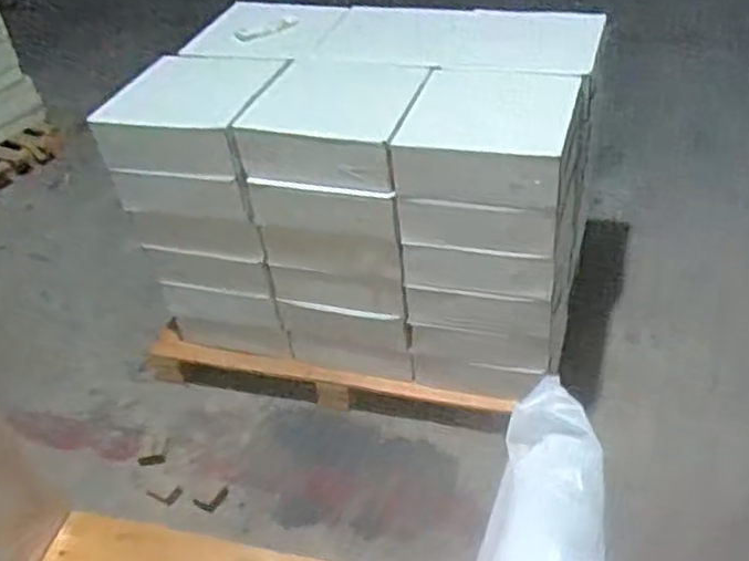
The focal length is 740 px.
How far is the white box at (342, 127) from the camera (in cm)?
154.2
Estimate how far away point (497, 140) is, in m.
1.417
